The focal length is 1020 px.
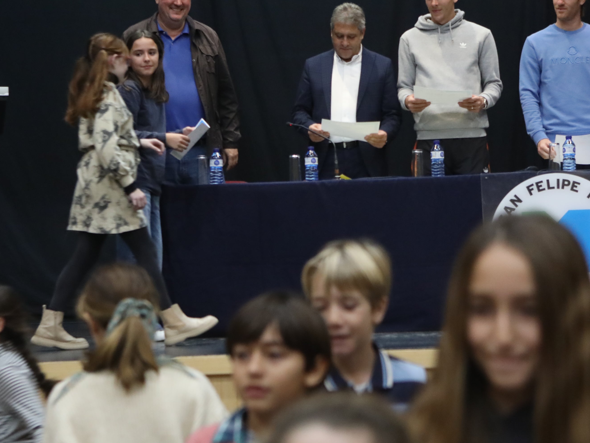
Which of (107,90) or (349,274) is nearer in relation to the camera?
(349,274)

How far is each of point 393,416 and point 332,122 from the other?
4.31 meters

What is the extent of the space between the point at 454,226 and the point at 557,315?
12.7ft

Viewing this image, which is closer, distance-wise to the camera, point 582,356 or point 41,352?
point 582,356

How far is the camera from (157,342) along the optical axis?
16.5 ft

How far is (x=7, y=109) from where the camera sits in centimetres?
750

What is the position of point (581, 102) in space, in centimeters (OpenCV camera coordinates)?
(161, -67, 569)

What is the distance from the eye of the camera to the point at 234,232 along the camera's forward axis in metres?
5.22

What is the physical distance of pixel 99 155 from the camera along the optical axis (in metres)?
4.89

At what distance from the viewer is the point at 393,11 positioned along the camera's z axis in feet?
24.9

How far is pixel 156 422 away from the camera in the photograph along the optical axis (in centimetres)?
237

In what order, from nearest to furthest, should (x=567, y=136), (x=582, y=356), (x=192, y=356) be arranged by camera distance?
(x=582, y=356) < (x=192, y=356) < (x=567, y=136)

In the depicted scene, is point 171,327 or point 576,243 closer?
point 576,243

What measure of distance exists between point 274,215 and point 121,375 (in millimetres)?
2891

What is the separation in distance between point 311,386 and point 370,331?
437 millimetres

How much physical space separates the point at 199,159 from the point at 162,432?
125 inches

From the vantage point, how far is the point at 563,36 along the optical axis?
576cm

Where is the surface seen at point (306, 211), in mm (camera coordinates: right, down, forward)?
(57, -53, 5184)

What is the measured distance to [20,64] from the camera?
24.8 feet

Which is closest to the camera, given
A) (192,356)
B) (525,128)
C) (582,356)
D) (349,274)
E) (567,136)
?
(582,356)

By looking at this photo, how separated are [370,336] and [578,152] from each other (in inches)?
136

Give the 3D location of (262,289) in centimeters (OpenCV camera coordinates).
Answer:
(-17, 35, 519)

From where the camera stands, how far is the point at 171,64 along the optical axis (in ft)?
18.5
